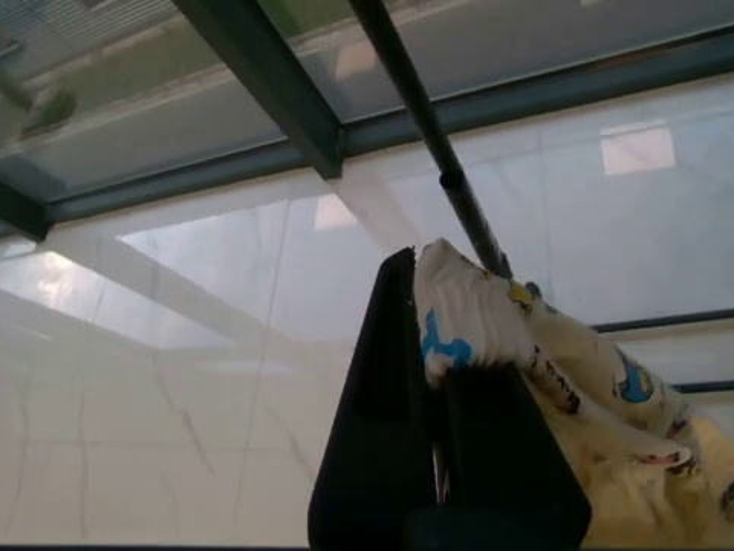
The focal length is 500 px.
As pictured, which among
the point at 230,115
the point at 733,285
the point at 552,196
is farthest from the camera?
the point at 230,115

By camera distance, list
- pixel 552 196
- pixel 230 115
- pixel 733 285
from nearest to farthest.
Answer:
pixel 733 285
pixel 552 196
pixel 230 115

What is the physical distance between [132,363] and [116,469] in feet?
1.06

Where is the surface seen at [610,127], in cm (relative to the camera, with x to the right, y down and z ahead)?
(63.0, -38.1, 127.8)

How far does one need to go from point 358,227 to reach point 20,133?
1.20 metres

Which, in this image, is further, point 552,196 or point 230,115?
point 230,115

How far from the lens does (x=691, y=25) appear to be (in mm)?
1203

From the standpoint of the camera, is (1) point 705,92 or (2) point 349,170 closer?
(1) point 705,92

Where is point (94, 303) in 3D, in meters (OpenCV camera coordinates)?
(-0.981, 0.101, 1.818)

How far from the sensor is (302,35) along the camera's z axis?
1319 mm

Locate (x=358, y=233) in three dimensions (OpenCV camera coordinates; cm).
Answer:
(-2.2, -12.5, 147.4)

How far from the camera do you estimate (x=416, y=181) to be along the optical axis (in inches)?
57.36

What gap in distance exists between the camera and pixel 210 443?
1.42 m

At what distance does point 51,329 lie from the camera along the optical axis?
1865 mm

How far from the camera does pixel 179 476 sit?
1.42 meters

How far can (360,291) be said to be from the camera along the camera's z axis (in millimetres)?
1397

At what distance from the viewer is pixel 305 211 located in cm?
157.9

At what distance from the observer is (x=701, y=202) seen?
3.710ft

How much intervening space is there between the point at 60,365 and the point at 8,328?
386mm

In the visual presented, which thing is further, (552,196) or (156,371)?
(156,371)

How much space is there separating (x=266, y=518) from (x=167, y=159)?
48.03 inches

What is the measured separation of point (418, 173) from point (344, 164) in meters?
0.25

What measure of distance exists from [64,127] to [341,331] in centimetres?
115.2
